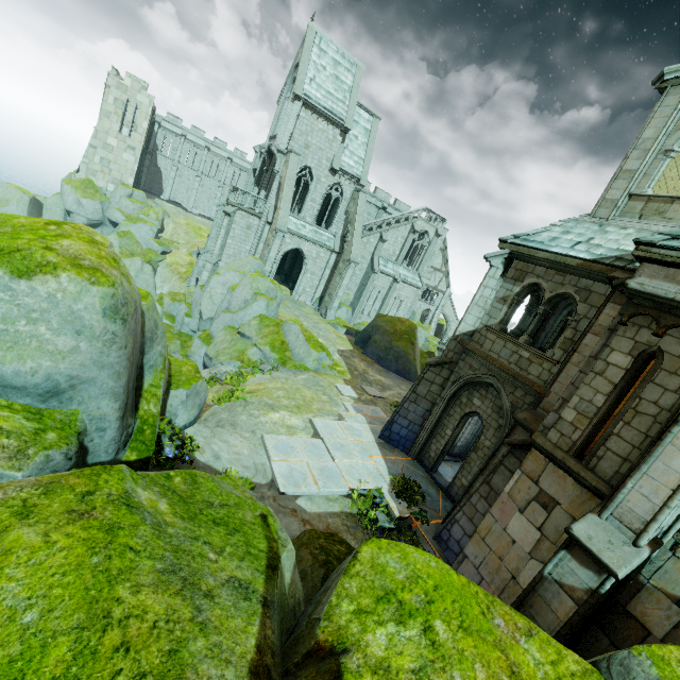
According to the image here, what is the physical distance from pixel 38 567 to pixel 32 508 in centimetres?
38

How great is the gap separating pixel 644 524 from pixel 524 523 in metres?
2.43

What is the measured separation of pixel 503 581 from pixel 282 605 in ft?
21.7

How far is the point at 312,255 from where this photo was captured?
32375mm

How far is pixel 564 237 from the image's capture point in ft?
33.6

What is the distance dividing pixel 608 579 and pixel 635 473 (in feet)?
5.37

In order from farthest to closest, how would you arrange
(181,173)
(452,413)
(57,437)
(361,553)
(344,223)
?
(181,173) → (344,223) → (452,413) → (57,437) → (361,553)

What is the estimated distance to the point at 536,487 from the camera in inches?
282

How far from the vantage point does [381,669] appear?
7.32 feet

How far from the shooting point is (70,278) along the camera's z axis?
12.4ft

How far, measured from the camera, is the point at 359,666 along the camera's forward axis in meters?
2.24

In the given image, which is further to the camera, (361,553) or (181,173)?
(181,173)

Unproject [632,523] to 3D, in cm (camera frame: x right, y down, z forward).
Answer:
(452, 283, 525)

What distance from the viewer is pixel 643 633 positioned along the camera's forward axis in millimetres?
5398

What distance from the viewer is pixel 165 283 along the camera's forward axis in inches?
1262

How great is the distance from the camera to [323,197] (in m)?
31.1

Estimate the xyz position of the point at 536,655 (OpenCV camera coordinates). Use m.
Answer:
(1.58, 2.54, 2.74)

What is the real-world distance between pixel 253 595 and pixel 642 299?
7839 mm

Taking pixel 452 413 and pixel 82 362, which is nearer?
pixel 82 362

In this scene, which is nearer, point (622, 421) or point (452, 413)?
point (622, 421)

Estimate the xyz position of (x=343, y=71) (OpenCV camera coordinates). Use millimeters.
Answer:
(315, -22698, 28766)

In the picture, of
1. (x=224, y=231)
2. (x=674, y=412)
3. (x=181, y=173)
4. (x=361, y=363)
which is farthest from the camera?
(x=181, y=173)

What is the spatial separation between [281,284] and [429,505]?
3158cm
